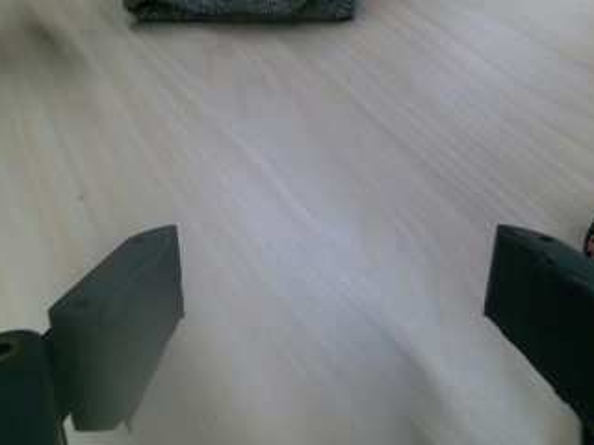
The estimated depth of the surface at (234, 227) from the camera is 17.6 centimeters.
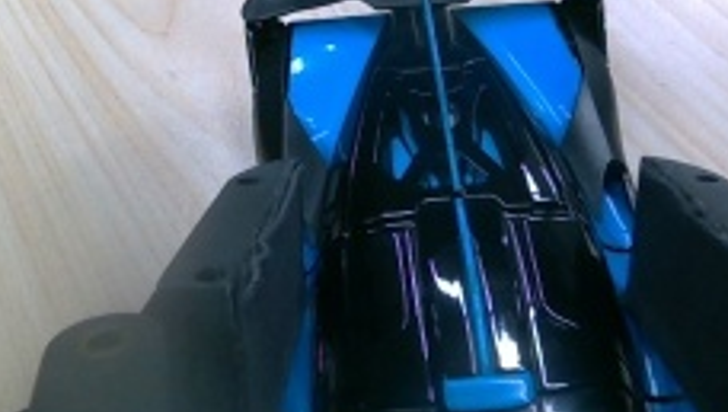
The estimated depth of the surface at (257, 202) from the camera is 8.3 centimeters.
